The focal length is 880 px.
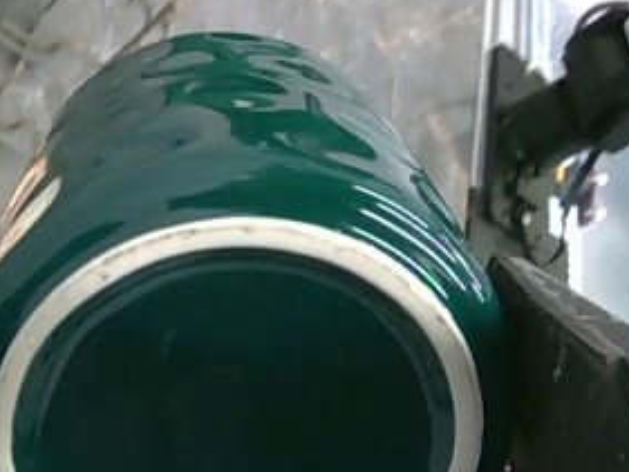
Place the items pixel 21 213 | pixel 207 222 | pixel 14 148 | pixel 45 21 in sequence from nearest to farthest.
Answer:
pixel 207 222 < pixel 21 213 < pixel 14 148 < pixel 45 21

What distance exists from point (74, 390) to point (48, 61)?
1.309 ft

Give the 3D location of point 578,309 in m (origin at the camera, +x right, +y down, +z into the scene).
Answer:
(0.035, 0.010, 0.120)

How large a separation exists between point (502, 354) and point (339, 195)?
1.28 inches

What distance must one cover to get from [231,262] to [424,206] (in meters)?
0.03

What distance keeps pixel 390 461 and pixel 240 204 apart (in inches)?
1.76

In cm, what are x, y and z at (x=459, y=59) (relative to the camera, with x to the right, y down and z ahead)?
(12.5, -15.4, 76.4)

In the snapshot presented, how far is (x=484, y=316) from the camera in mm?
120

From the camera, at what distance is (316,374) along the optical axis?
120 mm

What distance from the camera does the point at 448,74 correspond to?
74.4 centimetres

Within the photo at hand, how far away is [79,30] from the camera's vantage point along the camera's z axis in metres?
0.50

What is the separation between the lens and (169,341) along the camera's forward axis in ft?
0.38

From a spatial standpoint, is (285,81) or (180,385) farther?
(285,81)

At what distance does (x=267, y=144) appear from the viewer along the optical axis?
12.1 centimetres

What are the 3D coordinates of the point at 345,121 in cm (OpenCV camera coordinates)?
(0.5, -1.8, 13.8)

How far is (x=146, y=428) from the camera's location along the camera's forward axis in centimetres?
12.1

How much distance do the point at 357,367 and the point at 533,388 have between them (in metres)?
0.03

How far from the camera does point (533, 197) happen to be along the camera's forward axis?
73.1 centimetres

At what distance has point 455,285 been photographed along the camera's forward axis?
0.12 metres

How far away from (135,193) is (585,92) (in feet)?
2.02

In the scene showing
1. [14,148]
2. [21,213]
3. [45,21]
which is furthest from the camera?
[45,21]

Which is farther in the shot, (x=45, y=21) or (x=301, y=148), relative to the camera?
(x=45, y=21)

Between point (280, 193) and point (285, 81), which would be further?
point (285, 81)
